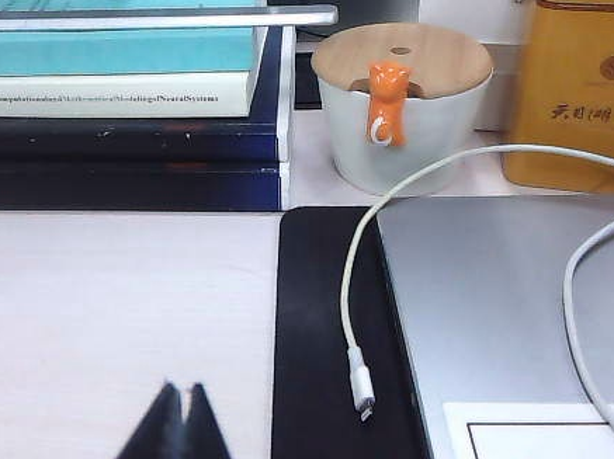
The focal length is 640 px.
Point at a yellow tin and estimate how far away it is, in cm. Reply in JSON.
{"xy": [609, 62], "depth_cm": 34.6}
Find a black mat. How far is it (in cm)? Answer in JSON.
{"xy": [332, 357], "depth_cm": 28.3}
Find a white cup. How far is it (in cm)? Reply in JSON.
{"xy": [401, 107], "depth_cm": 33.7}
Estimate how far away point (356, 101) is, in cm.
35.6
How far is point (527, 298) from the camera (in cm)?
28.1
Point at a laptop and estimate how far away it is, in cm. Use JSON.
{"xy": [536, 329], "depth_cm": 26.6}
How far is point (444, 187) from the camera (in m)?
0.392
